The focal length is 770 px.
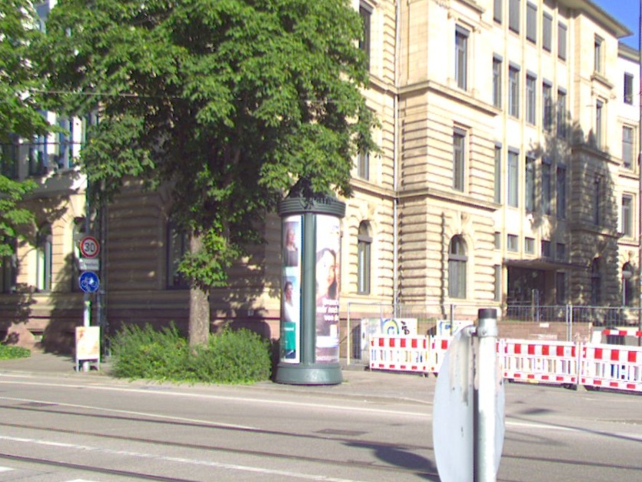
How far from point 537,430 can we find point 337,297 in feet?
27.1

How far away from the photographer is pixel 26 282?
3280 centimetres

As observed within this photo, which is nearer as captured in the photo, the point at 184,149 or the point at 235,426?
the point at 235,426

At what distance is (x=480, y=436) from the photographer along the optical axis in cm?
1013

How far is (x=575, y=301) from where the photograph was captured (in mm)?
42956

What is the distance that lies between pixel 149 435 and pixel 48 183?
24671mm

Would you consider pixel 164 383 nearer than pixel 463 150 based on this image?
Yes

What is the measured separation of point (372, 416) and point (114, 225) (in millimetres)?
19310

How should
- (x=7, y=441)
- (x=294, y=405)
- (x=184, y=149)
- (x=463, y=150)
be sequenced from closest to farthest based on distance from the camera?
(x=7, y=441) < (x=294, y=405) < (x=184, y=149) < (x=463, y=150)

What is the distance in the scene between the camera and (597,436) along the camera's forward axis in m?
10.4

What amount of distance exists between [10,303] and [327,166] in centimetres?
2078

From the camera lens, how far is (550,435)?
10.4 metres

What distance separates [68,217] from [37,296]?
3578 millimetres

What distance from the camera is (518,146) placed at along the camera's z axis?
39968mm

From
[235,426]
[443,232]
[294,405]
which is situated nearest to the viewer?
[235,426]

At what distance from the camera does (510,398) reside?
16294mm

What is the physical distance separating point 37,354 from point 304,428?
23.8 m

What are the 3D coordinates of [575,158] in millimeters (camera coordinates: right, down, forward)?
(14597, -4525, 43794)

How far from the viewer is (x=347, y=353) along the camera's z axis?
27231mm

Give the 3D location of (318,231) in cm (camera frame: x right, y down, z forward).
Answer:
(-4, -22, 1834)

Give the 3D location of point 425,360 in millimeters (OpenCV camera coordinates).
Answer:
(3473, 3838, 25087)

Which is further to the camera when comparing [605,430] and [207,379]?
[207,379]

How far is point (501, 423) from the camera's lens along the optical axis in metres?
11.8
